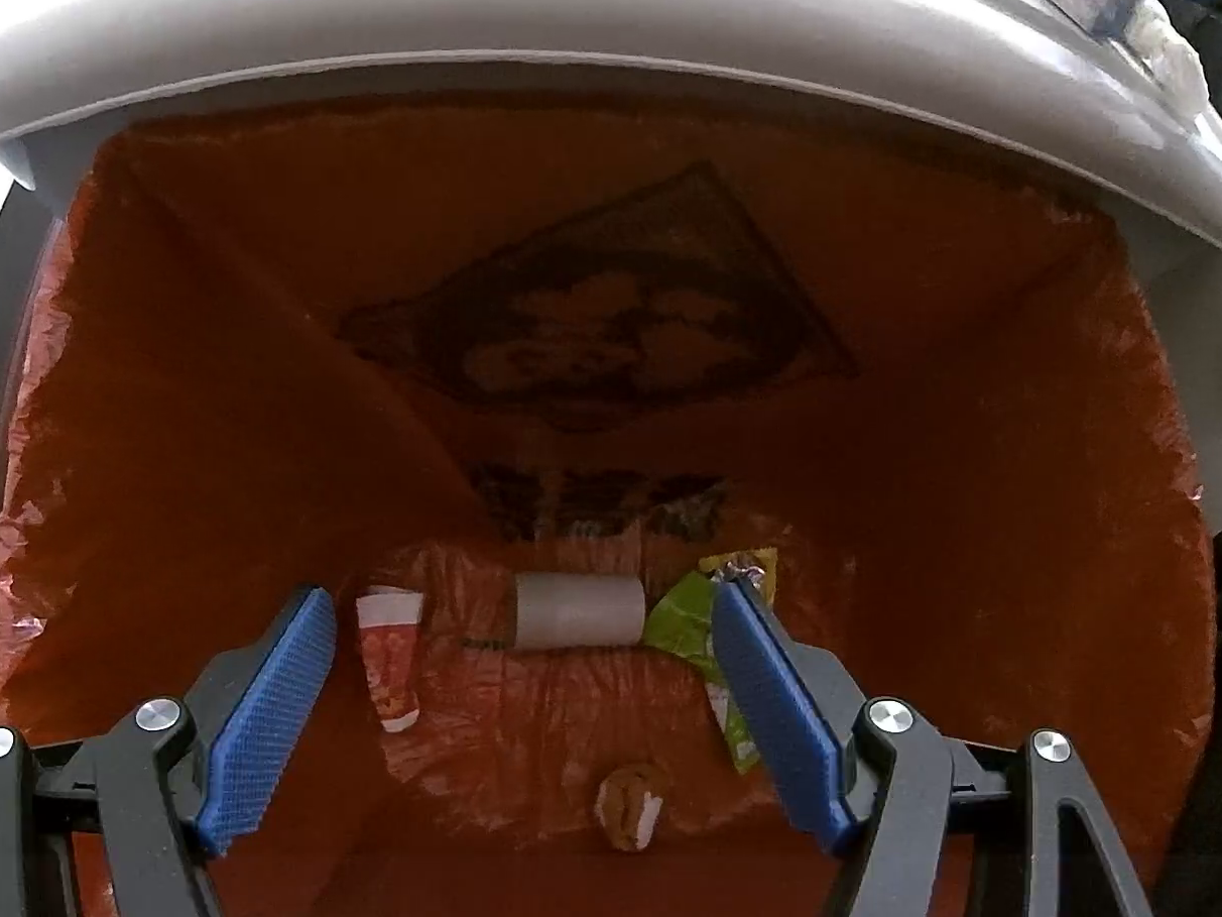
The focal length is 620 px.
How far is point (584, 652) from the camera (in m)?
0.352
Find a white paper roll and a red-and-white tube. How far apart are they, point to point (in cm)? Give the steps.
White paper roll: pixel (579, 609), depth ≈ 34.5 cm
Red-and-white tube: pixel (390, 656), depth ≈ 32.7 cm
Difference across the image ≈ 10.9 cm
Depth difference = 34.5 - 32.7 = 1.8 cm
Straight-line distance = sqrt(difference across the image^2 + depth difference^2) = sqrt(10.9^2 + 1.8^2) = 11.0 cm
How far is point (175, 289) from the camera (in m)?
0.158
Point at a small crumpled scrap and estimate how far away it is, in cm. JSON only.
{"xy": [629, 804], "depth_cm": 31.3}
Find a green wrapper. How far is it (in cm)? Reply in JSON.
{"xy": [683, 618], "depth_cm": 35.0}
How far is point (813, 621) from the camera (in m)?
0.348
